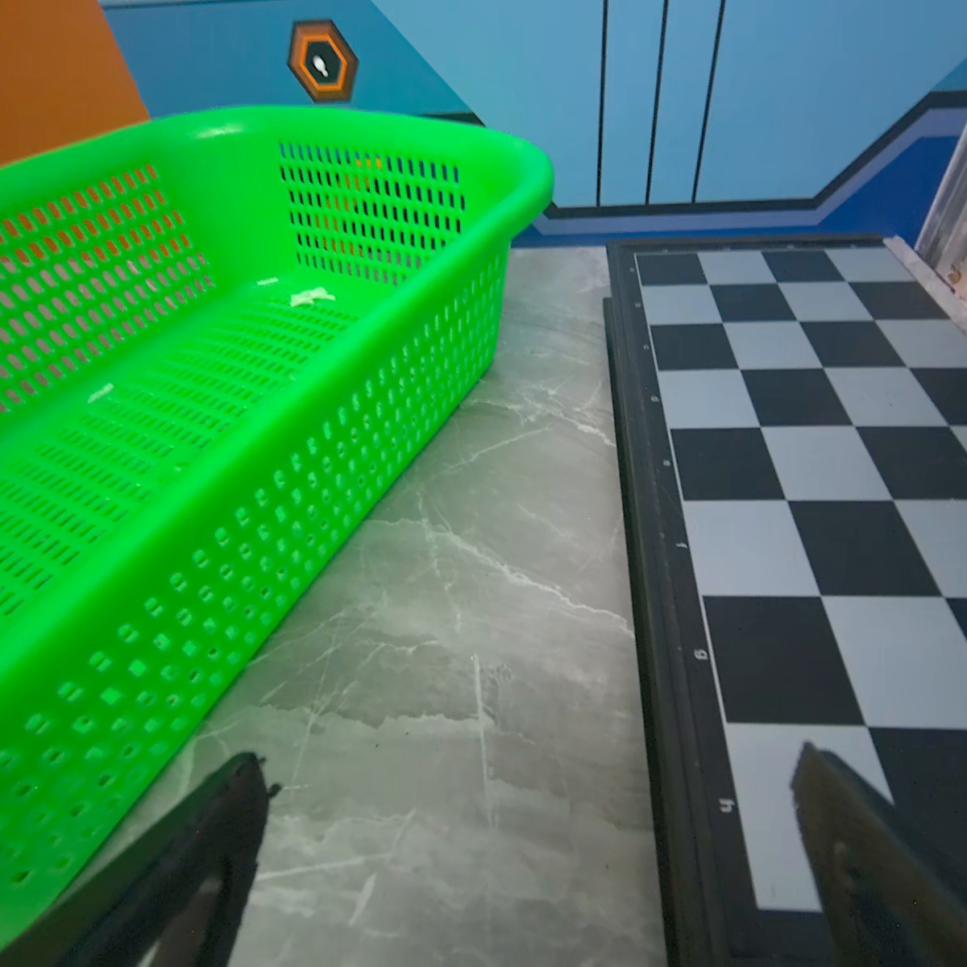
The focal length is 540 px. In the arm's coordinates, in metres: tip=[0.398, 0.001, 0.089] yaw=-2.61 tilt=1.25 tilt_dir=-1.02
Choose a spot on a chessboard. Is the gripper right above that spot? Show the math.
Chessboard: at (906, 502)
Going straight down, the gripper lands at: (548, 883)
Gap right in the image ≈ 0.127 m
Gap up in the image ≈ 0.095 m
Image right, in the arm's axes = (cos(yaw), sin(yaw)) = (cos(-2.61), sin(-2.61)) = (-0.862, -0.507)
Image up, in the arm's axes = (-sin(yaw), cos(yaw)) = (0.507, -0.862)
Move = gap right · image right + gap up · image up = 0.127 · (-0.862, -0.507) + 0.095 · (0.507, -0.862) = (-0.061, -0.146) m
Goal = tip + move = (0.398, 0.001) + (-0.061, -0.146) = (0.337, -0.145) m
Distance to move = √((-0.061)² + (-0.146)²) = 0.158 m
Lined up (within 0.02 m)? 0.158 ≥ 0.02, so no
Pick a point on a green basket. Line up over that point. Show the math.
Green basket: at (27, 251)
Going straight down, the gripper lands at: (548, 883)
Gap right in the image ≈ -0.266 m
Gap up in the image ≈ 0.241 m
Image right, in the arm's axes = (cos(yaw), sin(yaw)) = (cos(-2.61), sin(-2.61)) = (-0.862, -0.507)
Image up, in the arm's axes = (-sin(yaw), cos(yaw)) = (0.507, -0.862)
Move = gap right · image right + gap up · image up = -0.266 · (-0.862, -0.507) + 0.241 · (0.507, -0.862) = (0.351, -0.073) m
Goal = tip + move = (0.398, 0.001) + (0.351, -0.073) = (0.749, -0.072) m
Distance to move = √(0.351² + (-0.073)²) = 0.359 m
Lined up to begin with (within 0.02 m)? 0.359 ≥ 0.02, so no
